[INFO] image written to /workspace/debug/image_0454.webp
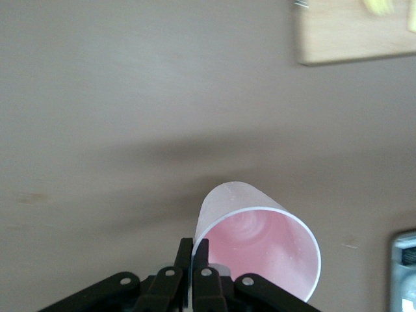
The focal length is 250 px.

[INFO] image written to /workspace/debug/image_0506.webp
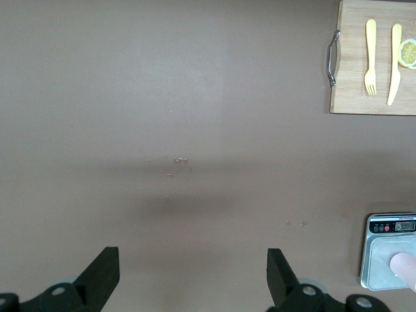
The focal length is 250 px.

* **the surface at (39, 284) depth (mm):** 573
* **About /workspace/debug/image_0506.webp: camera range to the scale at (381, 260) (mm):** 625
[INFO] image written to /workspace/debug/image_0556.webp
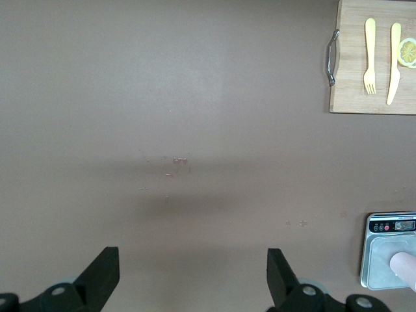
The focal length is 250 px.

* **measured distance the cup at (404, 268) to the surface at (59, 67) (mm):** 877
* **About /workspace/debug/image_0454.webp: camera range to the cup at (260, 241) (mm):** 230
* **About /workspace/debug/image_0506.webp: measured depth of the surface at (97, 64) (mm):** 510
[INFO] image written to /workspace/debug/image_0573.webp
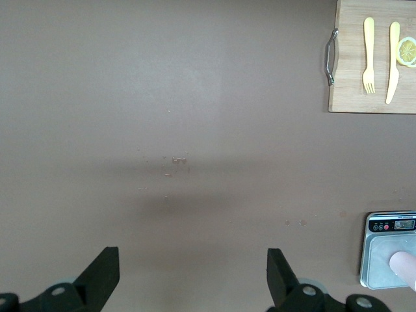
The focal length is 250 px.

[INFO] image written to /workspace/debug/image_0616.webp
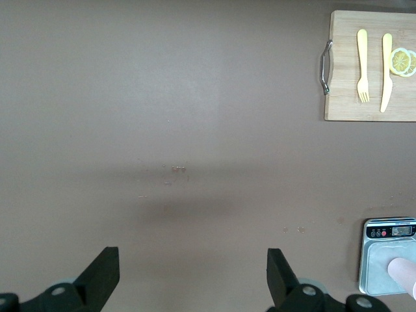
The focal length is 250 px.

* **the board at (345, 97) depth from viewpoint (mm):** 582
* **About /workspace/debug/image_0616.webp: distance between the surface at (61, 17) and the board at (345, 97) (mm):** 634
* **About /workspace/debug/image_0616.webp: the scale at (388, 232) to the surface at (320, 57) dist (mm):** 469
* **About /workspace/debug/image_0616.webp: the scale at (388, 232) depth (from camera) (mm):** 633
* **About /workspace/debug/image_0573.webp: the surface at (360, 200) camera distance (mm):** 628
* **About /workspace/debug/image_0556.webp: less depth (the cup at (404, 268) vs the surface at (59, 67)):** surface at (59, 67)
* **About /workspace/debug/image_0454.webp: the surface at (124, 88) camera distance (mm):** 282
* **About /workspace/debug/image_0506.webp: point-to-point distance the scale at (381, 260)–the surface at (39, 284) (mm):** 821
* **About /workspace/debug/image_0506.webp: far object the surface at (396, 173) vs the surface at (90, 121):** surface at (396, 173)
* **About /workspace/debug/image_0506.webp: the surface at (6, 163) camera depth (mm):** 521
